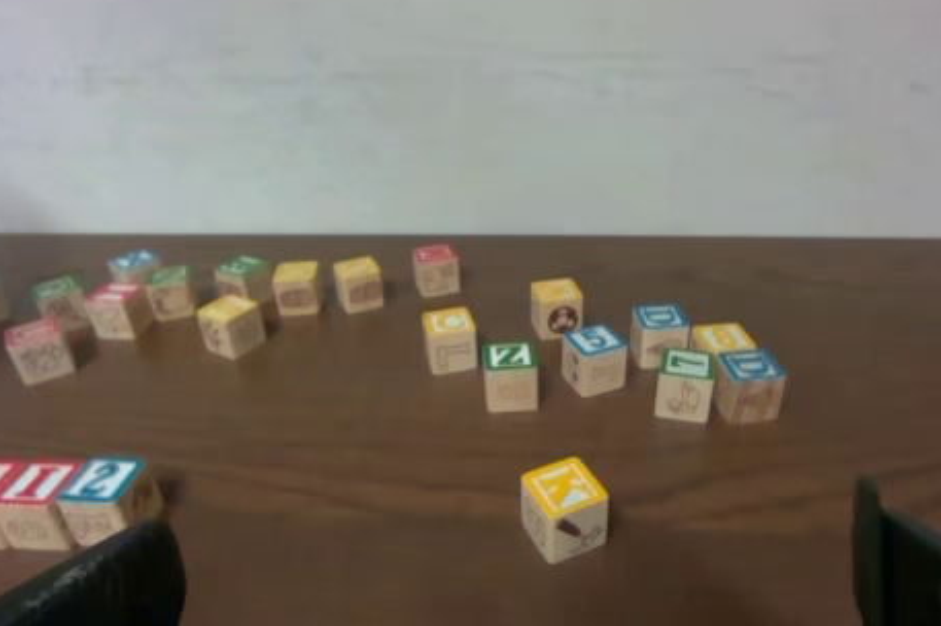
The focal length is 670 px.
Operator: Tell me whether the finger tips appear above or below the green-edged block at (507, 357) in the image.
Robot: below
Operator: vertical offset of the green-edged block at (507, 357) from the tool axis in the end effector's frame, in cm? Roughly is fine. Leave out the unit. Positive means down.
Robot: 10
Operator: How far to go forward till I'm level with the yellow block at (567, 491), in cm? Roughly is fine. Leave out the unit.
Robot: 17
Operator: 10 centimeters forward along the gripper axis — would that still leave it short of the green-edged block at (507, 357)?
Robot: yes
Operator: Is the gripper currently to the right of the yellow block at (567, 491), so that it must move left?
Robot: no
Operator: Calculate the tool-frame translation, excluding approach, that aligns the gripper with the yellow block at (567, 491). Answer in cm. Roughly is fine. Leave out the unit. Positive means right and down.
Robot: (3, 11)
